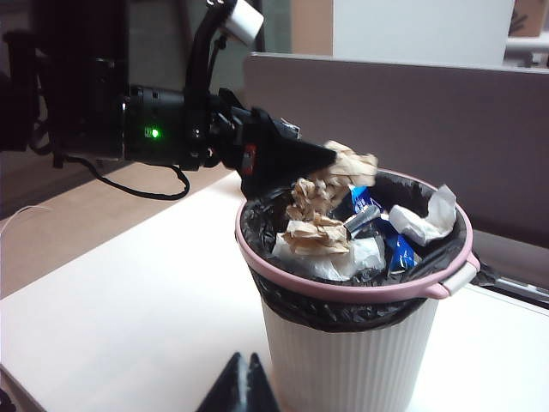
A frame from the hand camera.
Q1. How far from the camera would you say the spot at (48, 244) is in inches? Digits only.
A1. 90.4

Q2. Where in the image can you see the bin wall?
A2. (343, 361)

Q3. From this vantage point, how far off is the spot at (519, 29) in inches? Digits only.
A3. 111.3

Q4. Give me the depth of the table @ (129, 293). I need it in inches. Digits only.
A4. 28.6

